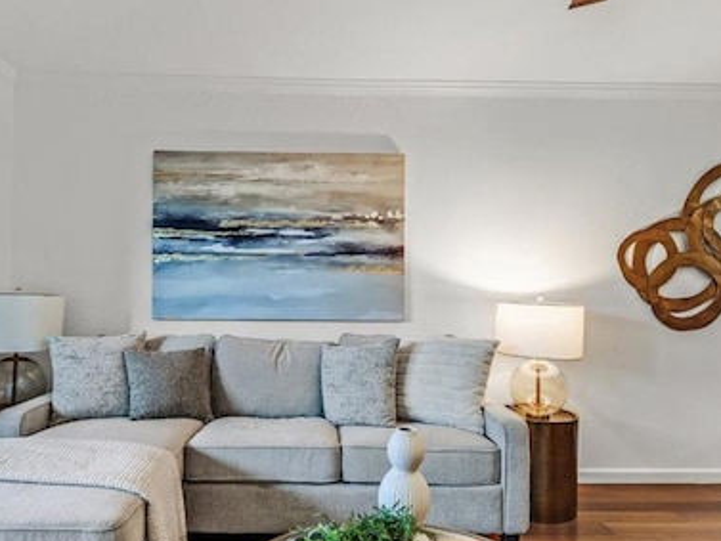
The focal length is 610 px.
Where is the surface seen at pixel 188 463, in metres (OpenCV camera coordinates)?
(-0.77, 0.86, 2.62)

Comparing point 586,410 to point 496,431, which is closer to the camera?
point 496,431

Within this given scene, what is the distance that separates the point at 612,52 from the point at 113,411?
314 centimetres

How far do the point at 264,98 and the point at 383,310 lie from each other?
1.47 metres

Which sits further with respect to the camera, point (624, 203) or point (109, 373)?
point (624, 203)

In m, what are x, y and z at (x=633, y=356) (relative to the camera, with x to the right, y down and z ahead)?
(1.64, 0.52, 3.78)

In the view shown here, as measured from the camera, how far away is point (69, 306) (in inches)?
139

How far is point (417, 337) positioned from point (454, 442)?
1.00 m

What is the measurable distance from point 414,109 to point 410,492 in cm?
245

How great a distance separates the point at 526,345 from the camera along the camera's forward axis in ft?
10.8

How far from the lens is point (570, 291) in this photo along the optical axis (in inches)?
149

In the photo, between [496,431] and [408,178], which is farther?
[408,178]

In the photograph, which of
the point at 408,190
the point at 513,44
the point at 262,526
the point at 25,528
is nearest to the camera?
the point at 25,528

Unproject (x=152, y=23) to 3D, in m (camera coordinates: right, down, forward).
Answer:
(-0.99, -1.16, 2.84)

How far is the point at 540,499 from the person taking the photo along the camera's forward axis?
3.11 metres

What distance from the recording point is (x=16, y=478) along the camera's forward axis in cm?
194

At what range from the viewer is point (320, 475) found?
267 centimetres

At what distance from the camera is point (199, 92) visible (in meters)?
3.65

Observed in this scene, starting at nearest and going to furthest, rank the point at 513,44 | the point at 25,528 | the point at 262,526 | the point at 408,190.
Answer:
the point at 25,528 < the point at 262,526 < the point at 513,44 < the point at 408,190

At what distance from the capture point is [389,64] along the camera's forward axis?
3.39 metres

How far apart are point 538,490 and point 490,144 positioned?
2.00 metres

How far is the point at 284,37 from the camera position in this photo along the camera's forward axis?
119 inches

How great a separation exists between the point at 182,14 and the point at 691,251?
3.14 meters
